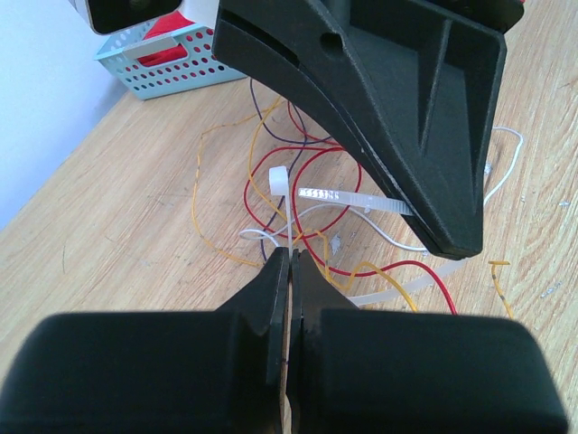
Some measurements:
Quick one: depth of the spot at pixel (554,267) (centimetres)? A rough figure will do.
20cm.

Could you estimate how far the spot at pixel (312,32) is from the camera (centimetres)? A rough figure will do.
11cm.

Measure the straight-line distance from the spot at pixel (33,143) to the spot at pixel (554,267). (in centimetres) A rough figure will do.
63cm.

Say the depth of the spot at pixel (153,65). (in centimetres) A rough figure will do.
45cm.

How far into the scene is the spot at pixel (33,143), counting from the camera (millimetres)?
519mm.

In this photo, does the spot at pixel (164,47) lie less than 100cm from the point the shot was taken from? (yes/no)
Yes.

